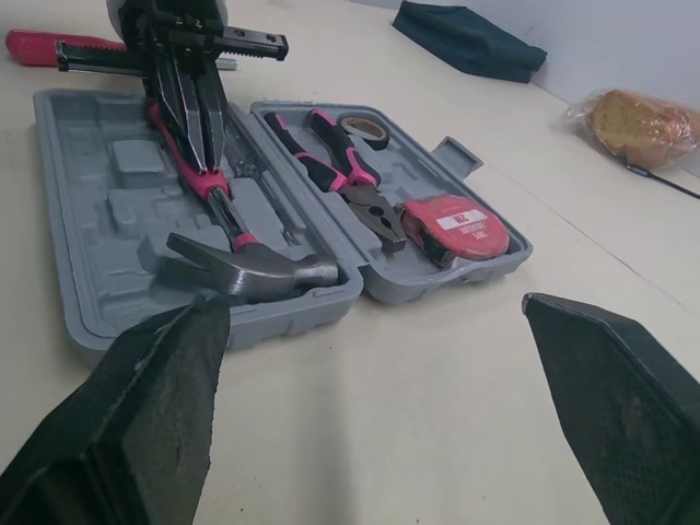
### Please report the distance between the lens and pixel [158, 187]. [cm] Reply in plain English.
Pixel [158, 187] lies at roughly 22.4 cm from the camera.

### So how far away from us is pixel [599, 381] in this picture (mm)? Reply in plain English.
The depth of pixel [599, 381] is 72 mm.

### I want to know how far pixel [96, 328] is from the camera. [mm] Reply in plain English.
In camera coordinates, pixel [96, 328] has a depth of 146 mm.

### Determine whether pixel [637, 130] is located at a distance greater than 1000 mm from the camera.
No.

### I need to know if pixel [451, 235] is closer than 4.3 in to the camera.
No.

